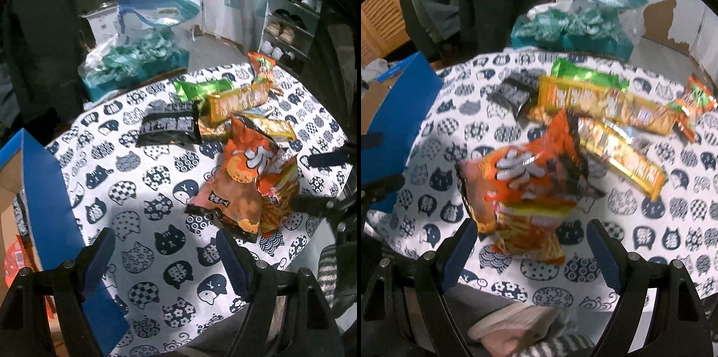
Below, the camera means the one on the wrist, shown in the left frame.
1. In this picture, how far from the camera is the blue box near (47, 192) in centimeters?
16.8
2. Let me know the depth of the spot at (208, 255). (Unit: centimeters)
19.5
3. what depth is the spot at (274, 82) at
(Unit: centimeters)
30.9
